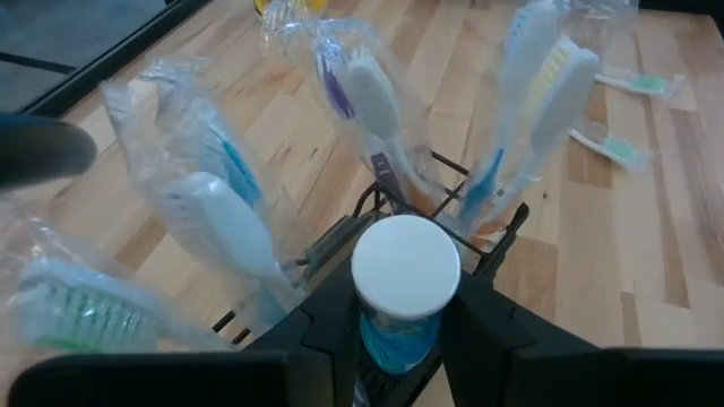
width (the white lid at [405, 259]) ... 0.9 in
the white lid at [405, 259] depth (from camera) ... 3.3 in
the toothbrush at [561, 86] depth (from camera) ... 4.3 in
